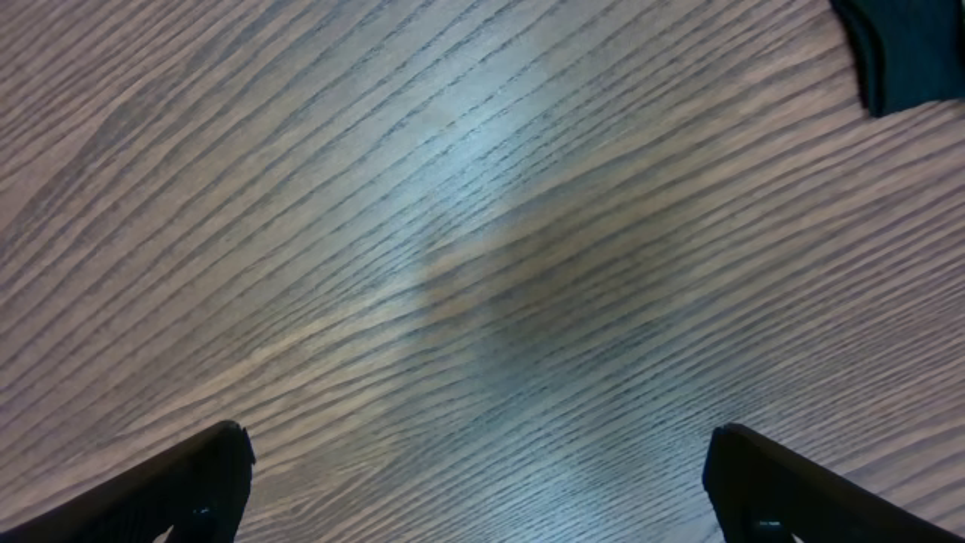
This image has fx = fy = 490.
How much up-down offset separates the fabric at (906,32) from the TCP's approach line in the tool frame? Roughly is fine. Up: 76 mm
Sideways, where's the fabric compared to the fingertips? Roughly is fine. Right: 150 mm
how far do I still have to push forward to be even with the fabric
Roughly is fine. 119 mm
